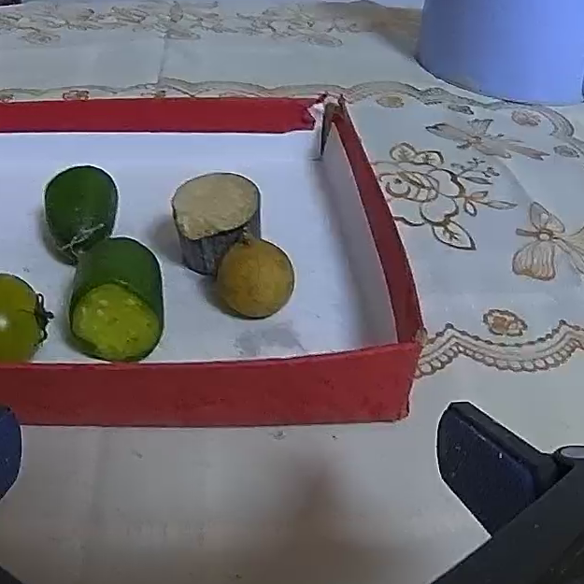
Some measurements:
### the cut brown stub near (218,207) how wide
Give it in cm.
3.3 cm

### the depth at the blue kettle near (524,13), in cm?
45.2 cm

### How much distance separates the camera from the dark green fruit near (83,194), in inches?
11.2 in

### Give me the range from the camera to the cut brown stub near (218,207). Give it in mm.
273 mm

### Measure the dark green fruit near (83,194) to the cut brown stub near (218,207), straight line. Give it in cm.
5.8 cm

